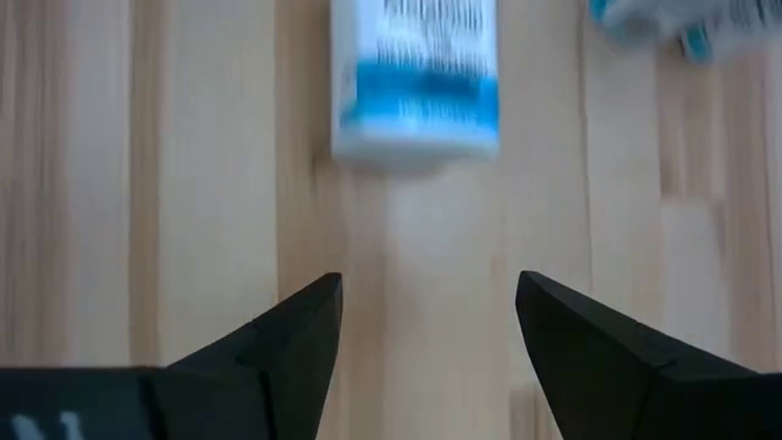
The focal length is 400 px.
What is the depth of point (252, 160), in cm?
13.2
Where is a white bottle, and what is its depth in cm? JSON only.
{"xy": [413, 47], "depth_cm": 11.0}
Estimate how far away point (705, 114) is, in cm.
20.7
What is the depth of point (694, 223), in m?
0.20
